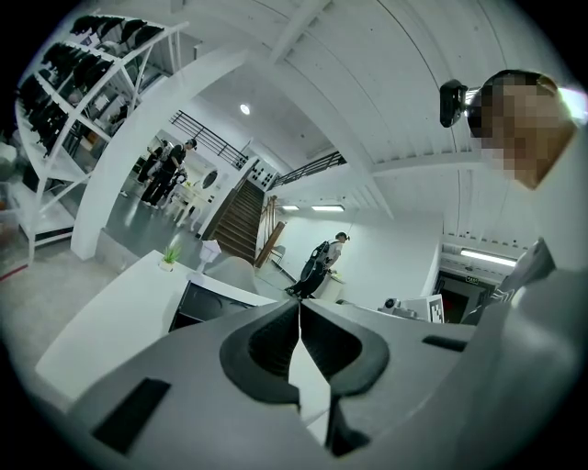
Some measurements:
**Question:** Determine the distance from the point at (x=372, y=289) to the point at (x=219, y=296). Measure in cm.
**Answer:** 261.6 cm

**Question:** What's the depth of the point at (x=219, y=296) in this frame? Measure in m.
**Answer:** 0.369 m

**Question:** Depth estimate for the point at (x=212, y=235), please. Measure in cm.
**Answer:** 272.2 cm

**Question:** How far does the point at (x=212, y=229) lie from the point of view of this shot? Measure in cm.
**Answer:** 263.0 cm

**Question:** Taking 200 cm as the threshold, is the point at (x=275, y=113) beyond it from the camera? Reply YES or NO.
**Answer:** YES

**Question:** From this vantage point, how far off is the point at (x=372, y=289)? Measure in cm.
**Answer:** 222.9 cm

